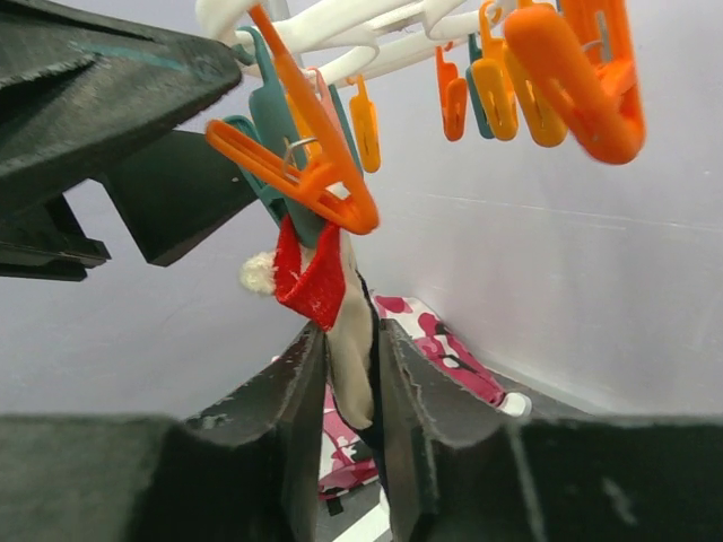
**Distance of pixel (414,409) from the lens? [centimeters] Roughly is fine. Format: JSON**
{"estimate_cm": 8}

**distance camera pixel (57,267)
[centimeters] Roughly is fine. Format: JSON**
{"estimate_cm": 17}

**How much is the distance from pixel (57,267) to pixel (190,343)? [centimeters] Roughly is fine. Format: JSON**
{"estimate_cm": 63}

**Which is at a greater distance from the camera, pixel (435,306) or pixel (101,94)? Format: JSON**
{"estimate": "pixel (435,306)"}

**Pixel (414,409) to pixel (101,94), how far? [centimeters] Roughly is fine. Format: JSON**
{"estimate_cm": 11}

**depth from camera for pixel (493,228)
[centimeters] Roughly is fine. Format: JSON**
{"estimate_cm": 60}

